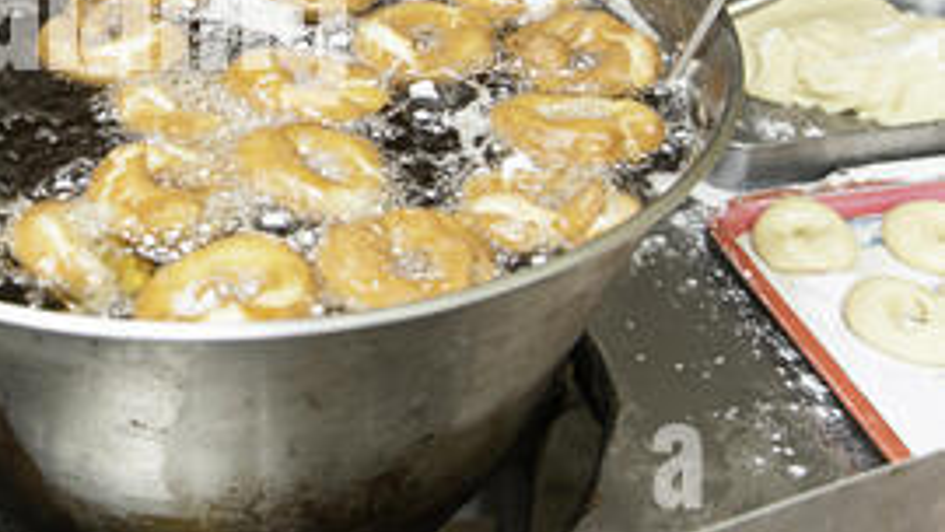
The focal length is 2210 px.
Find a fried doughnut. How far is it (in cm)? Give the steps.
Pixel: (400, 260)
Edges: (316, 267), (488, 253)
Size in the image = √((488 − 316)² + (267 − 253)²) = 173 px
True size ≈ 9.0 cm
Depth = focal length × true size / size in the image = 2210 × 9.0 / 173 = 115.0 cm
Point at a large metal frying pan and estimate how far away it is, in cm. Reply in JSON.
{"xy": [243, 383], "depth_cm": 107.8}
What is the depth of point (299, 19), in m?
1.377
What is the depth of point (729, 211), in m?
1.423
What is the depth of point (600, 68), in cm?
130.6
